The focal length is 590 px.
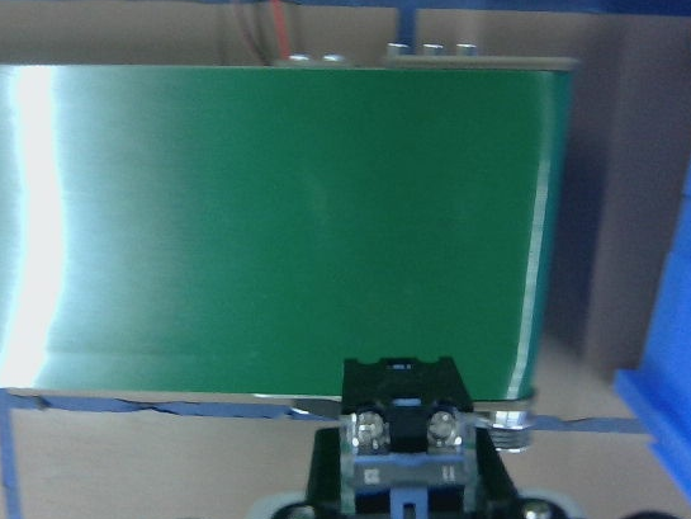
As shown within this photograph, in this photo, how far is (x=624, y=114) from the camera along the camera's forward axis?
0.309m

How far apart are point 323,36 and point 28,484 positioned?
0.338 m

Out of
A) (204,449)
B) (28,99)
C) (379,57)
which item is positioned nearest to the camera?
(28,99)

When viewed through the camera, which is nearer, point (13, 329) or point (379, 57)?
point (13, 329)

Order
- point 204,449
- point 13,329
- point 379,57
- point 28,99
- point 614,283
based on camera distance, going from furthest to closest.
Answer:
point 204,449 → point 614,283 → point 379,57 → point 13,329 → point 28,99

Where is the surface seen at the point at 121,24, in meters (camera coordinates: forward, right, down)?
(0.308, -0.117, -0.122)

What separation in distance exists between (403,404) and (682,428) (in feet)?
0.705

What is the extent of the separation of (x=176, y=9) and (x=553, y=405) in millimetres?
310

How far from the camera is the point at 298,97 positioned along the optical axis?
247 mm

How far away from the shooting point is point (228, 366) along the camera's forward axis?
10.96 inches

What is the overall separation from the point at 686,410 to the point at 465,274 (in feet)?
0.446

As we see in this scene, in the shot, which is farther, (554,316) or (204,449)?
(204,449)

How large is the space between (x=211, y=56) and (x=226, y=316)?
13.9 centimetres

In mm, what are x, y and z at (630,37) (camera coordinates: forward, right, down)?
(298, 147, -114)

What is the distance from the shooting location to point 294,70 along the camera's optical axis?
0.242 metres

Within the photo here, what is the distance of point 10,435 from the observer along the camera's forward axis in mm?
380

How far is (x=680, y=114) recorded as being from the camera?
0.307m

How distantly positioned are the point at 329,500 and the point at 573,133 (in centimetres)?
25.7

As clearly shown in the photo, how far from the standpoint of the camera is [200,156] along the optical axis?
0.256m

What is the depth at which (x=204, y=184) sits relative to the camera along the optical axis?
25.9 centimetres

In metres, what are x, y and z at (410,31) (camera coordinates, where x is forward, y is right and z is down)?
(0.303, 0.033, -0.118)

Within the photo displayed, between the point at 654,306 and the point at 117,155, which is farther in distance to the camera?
the point at 654,306

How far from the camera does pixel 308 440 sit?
14.64 inches
